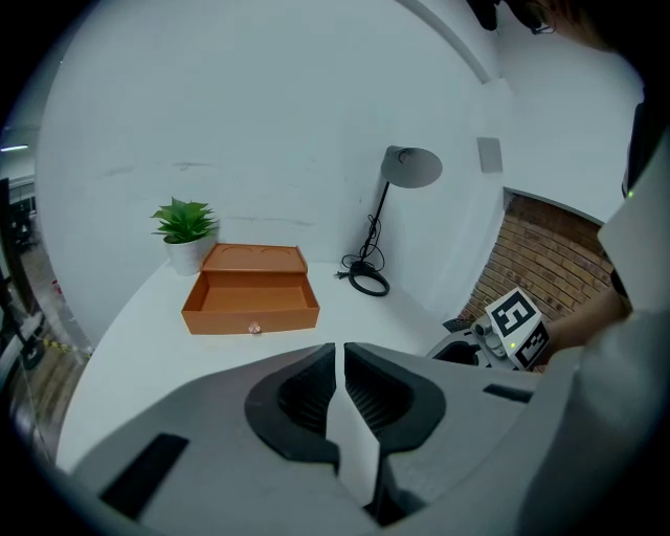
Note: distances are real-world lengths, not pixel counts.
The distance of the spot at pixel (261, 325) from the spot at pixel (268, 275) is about 13.3 cm.
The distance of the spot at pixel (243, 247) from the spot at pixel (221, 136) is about 33.4 cm.
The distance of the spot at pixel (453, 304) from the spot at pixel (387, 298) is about 89.7 cm.
